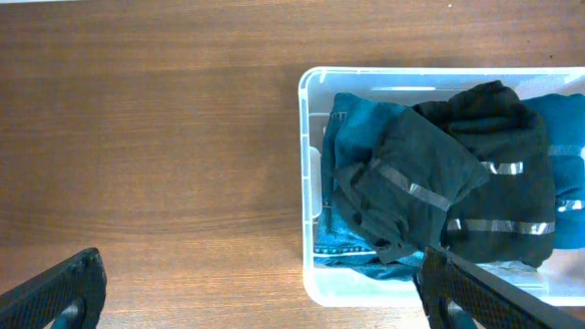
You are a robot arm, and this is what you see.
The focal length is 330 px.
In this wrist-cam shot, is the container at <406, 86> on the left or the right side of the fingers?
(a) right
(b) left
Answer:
(a) right
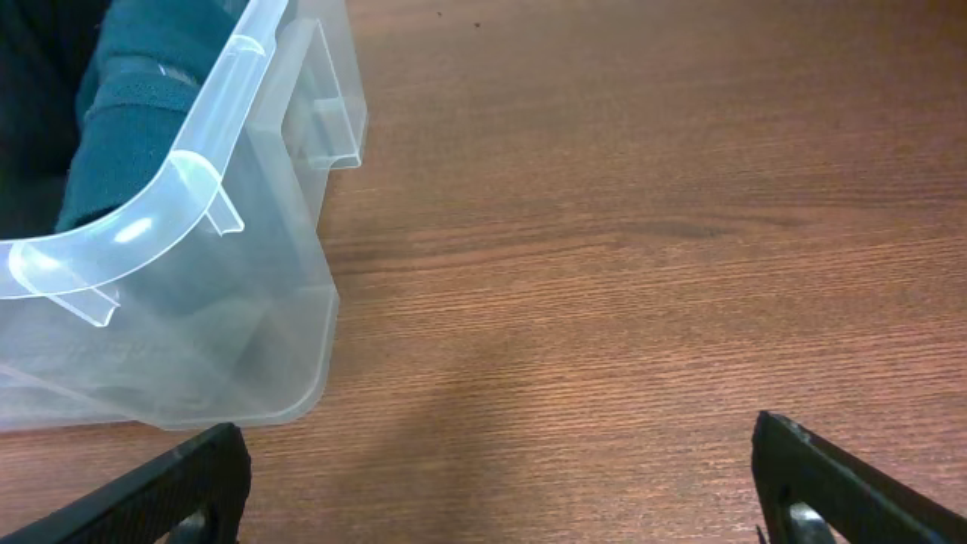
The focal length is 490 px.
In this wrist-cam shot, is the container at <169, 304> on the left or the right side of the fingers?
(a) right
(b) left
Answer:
(b) left
